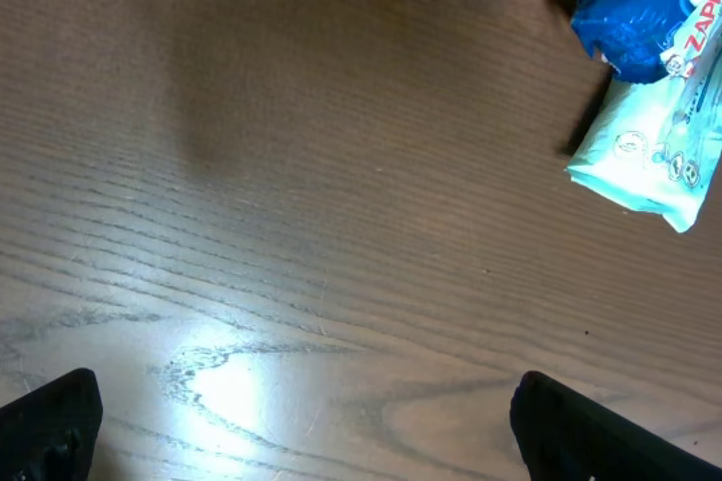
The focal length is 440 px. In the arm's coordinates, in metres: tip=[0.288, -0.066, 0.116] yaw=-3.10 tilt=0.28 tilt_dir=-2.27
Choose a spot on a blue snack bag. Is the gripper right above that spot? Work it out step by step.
Blue snack bag: pixel (650, 34)
Spot straight below the gripper: (253, 246)
Error right in the picture ≈ 0.162 m
Error up in the picture ≈ 0.096 m
Picture right, in the arm's axes = (cos(yaw), sin(yaw)) = (cos(-3.10), sin(-3.10)) = (-0.999, -0.042)
Picture up, in the arm's axes = (-sin(yaw), cos(yaw)) = (0.042, -0.999)
Move = error right × picture right + error up × picture up = 0.162 × (-0.999, -0.042) + 0.096 × (0.042, -0.999) = (-0.158, -0.103) m
Goal = tip + move = (0.288, -0.066) + (-0.158, -0.103) = (0.130, -0.169) m
Length of the move = √((-0.158)² + (-0.103)²) = 0.189 m
Lined up (within 0.02 m)? 0.189 ≥ 0.02, so no
